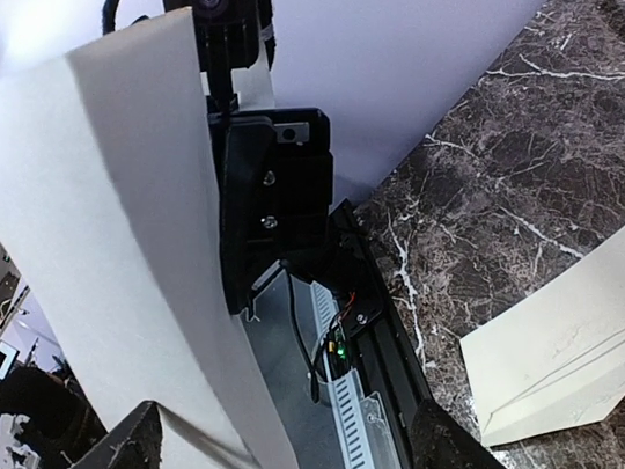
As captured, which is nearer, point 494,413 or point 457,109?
point 494,413

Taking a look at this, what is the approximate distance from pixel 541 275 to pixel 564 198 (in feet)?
0.30

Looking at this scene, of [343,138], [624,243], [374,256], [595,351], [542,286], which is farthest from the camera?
[343,138]

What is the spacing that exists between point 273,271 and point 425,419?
0.75 m

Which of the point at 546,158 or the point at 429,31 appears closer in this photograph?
the point at 546,158

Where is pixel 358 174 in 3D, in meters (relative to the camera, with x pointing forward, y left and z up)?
(0.728, -0.085, 0.111)

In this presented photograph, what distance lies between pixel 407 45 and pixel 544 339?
52.3 cm

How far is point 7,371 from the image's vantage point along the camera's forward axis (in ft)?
8.02

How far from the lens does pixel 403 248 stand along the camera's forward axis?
547 millimetres

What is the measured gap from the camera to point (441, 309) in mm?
431

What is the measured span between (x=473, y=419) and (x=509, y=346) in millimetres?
75

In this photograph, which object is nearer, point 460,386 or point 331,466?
point 460,386

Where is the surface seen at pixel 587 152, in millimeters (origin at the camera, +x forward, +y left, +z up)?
(365, -309, 88)

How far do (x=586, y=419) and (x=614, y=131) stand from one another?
30.8 centimetres

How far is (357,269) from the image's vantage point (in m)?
0.57

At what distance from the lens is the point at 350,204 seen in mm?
741

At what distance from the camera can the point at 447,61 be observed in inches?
25.16

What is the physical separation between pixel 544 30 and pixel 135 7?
676 mm

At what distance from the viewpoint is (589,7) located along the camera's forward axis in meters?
0.45

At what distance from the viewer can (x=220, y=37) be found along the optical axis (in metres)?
0.14

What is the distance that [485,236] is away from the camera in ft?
1.43

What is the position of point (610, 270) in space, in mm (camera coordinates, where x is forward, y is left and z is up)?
(285, -265, -34)

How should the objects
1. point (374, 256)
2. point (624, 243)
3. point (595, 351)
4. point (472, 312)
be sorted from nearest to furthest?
point (595, 351) → point (624, 243) → point (472, 312) → point (374, 256)
